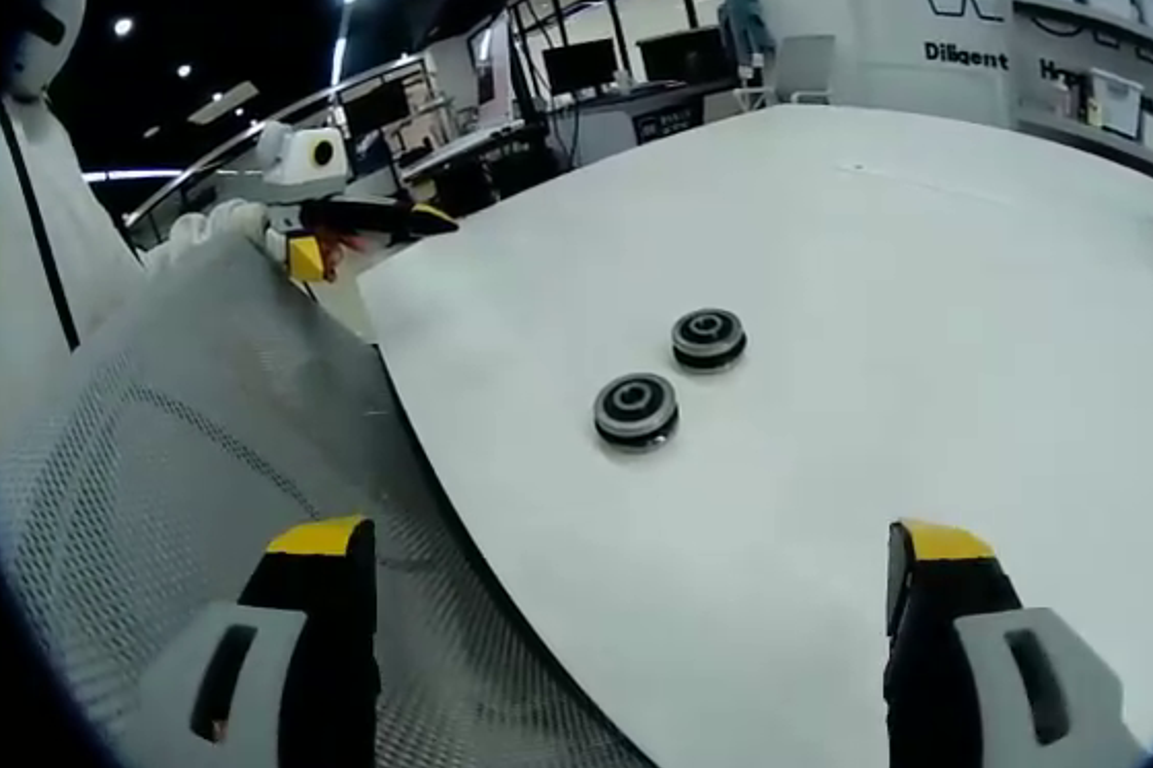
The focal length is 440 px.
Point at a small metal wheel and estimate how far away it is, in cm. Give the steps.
Location: (637, 404)
Endpoints: (596, 417), (675, 406)
Size in pixels = √((675 - 596)² + (417 - 406)²) = 80 px
True size ≈ 3.9 cm
Distance = focal length · true size / size in pixels = 440 · 3.9 / 80 = 21.4 cm
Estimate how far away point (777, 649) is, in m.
0.113
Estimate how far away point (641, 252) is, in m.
0.405
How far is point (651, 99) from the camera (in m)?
2.102
